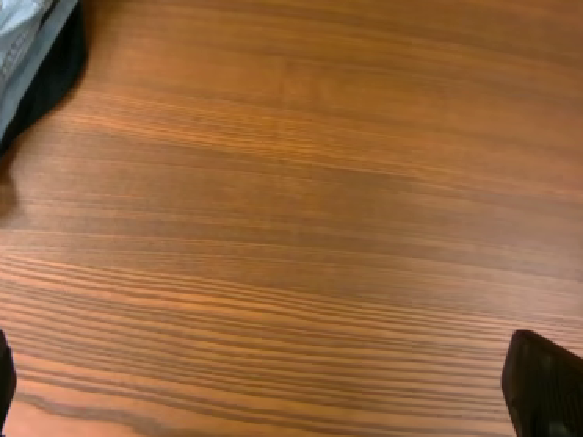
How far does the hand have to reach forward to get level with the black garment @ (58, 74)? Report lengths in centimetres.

About 37.6cm, forward only.

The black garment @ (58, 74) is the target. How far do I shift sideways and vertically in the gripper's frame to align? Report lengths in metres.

Move 0.183m left and 0.045m down.

